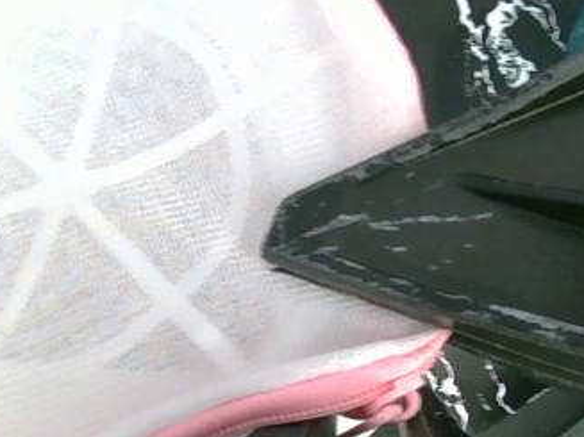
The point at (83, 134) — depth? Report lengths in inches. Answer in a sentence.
The camera sees the point at (83, 134) at a depth of 5.9 inches.
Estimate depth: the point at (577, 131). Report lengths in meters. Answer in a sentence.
The point at (577, 131) lies at roughly 0.111 meters from the camera.
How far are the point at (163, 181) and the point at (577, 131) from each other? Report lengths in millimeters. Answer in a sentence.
The actual distance between the point at (163, 181) and the point at (577, 131) is close to 79 millimeters.
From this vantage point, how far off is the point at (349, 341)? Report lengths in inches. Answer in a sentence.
The estimated depth of the point at (349, 341) from the camera is 4.8 inches.
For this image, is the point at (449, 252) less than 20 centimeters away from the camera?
yes
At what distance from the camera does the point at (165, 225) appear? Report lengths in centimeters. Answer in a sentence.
From the viewpoint of this photo, the point at (165, 225) is 14.0 centimeters away.
